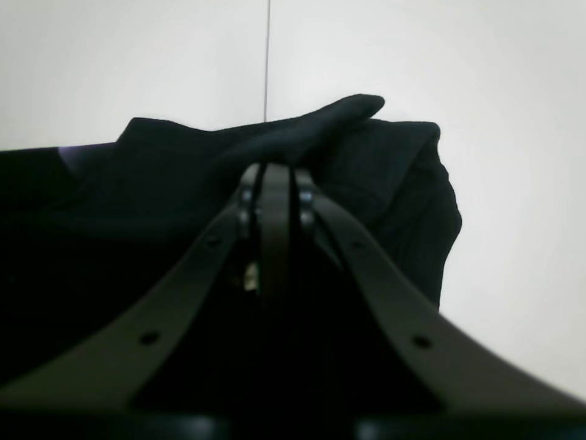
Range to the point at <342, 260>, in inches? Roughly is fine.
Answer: Roughly 3 in from the viewpoint.
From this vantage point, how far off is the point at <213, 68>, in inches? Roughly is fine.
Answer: Roughly 9 in from the viewpoint.
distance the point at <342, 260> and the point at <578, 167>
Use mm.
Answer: 217 mm or so.
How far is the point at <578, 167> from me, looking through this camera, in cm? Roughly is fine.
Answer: Somewhere near 22 cm.
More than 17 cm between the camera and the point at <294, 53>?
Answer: Yes
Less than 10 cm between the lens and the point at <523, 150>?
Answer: No
